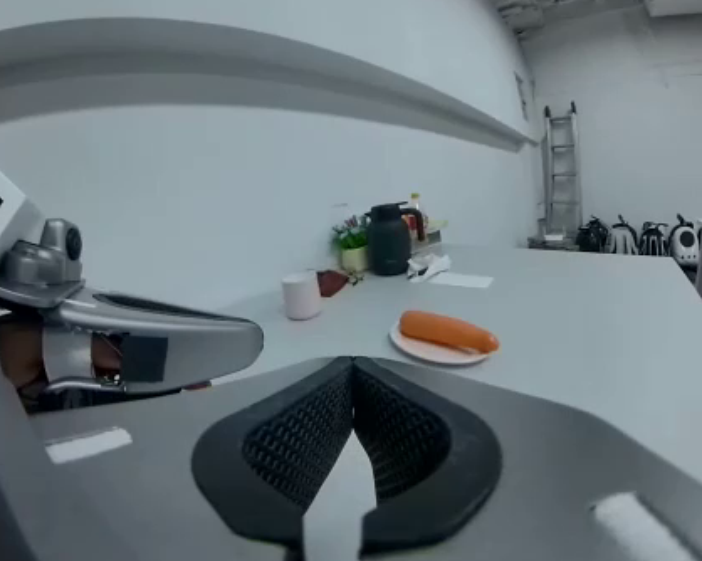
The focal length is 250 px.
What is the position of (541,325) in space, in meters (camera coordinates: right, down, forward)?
(0.319, 0.088, 0.377)

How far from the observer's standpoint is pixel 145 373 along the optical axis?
9.8 cm

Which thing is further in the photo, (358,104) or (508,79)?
(508,79)

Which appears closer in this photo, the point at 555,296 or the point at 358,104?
the point at 555,296

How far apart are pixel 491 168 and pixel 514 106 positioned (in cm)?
78.8

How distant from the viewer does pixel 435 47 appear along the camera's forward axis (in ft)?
2.805

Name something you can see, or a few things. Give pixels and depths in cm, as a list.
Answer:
- sausage (445, 331): 37.1 cm

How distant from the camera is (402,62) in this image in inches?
28.73

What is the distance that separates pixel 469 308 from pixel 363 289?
0.276 metres

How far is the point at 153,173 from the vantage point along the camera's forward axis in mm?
488

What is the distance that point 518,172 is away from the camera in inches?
82.20

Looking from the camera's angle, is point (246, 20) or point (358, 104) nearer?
point (246, 20)

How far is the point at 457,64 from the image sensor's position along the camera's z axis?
99.1 cm

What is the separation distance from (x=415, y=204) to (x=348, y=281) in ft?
1.068

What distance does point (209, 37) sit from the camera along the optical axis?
15.49 inches

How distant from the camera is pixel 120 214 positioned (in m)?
0.463

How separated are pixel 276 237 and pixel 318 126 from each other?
39.8 centimetres

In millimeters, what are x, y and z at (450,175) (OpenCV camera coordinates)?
(570, -576, 1283)
